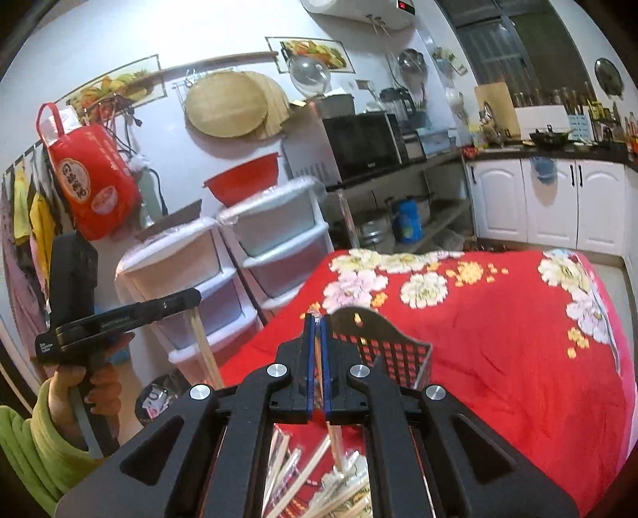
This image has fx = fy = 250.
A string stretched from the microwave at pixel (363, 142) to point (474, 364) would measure 89.4 centimetres.
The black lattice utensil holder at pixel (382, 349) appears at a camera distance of 27.0 centimetres.
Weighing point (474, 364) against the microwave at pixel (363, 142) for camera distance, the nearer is point (474, 364).
